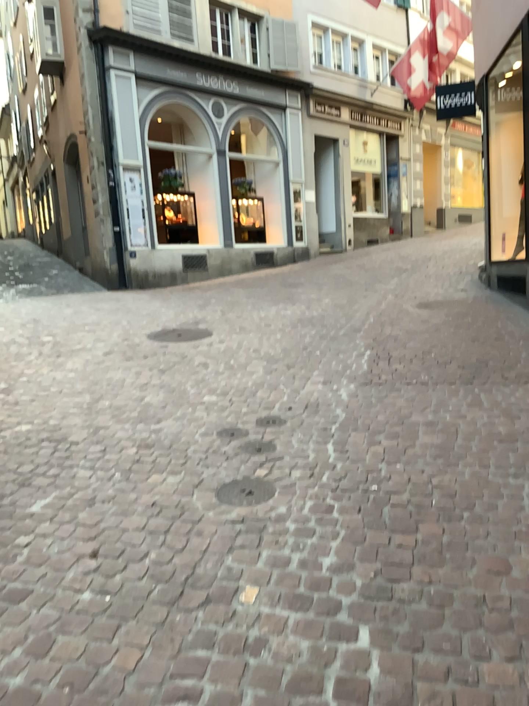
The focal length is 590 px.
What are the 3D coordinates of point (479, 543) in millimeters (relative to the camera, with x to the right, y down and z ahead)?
(820, 750, 2232)

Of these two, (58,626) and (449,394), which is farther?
(449,394)

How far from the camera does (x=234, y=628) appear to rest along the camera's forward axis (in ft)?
6.12

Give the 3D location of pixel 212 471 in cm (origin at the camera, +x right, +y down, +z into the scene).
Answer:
(-26, 65, 304)

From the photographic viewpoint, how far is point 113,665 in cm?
175

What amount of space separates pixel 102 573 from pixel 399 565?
3.61 feet

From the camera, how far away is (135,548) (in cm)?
236

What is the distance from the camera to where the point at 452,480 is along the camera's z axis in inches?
108

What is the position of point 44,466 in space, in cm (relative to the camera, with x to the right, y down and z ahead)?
(-118, 65, 317)

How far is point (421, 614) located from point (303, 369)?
305 cm

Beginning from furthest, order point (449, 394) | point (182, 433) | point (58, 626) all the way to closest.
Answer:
point (449, 394)
point (182, 433)
point (58, 626)

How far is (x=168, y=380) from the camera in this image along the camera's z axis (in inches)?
184

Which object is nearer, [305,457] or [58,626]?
[58,626]

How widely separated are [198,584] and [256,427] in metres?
1.58

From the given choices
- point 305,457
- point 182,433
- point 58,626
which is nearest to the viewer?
point 58,626

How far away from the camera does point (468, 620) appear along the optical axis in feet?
6.04

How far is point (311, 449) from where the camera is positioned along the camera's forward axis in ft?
10.6

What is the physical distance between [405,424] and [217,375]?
180cm

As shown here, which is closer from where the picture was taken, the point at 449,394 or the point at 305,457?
the point at 305,457

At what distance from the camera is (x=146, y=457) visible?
324 cm

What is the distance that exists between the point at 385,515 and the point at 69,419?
89.6 inches

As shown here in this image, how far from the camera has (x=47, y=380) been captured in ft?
15.6

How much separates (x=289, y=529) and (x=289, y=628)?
60 cm
